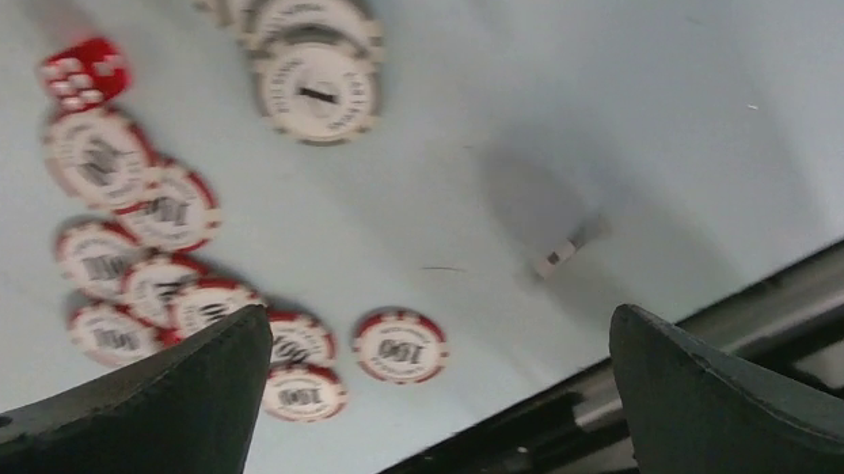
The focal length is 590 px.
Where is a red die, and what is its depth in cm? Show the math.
Location: (86, 75)
Endpoints: (51, 93), (122, 57)
Size in the image = √((122 − 51)² + (93 − 57)²) = 80 px
True size ≈ 2.3 cm
Depth = focal length × true size ÷ size in the image = 590 × 2.3 ÷ 80 = 17.0 cm
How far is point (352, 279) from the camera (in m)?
0.231
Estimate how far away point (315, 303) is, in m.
0.238
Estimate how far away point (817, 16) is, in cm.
17.1
